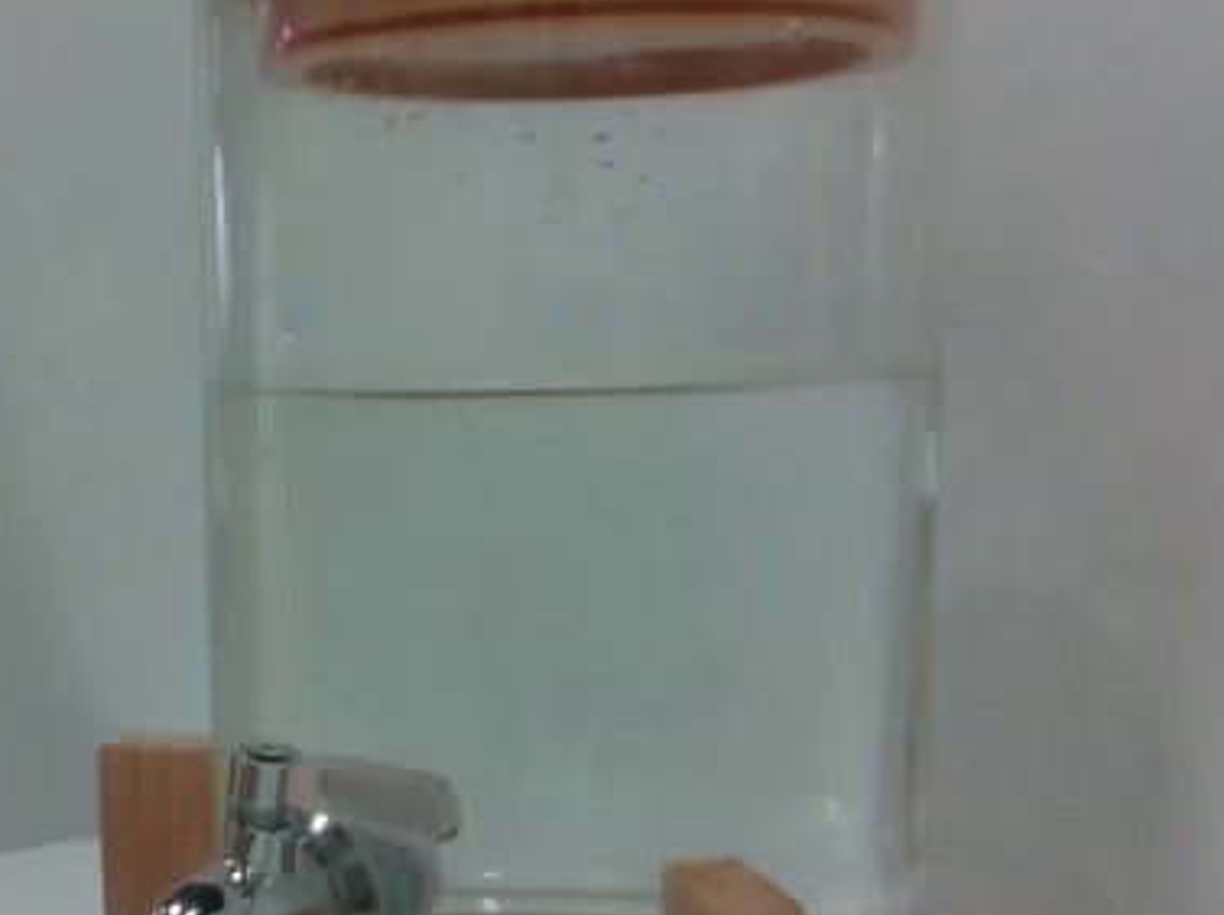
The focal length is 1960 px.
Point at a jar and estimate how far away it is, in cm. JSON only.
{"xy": [576, 82], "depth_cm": 35.6}
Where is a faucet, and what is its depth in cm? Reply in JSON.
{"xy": [316, 887], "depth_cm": 38.2}
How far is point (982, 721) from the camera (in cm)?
54.8
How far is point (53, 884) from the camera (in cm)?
89.1
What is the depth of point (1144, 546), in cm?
50.1
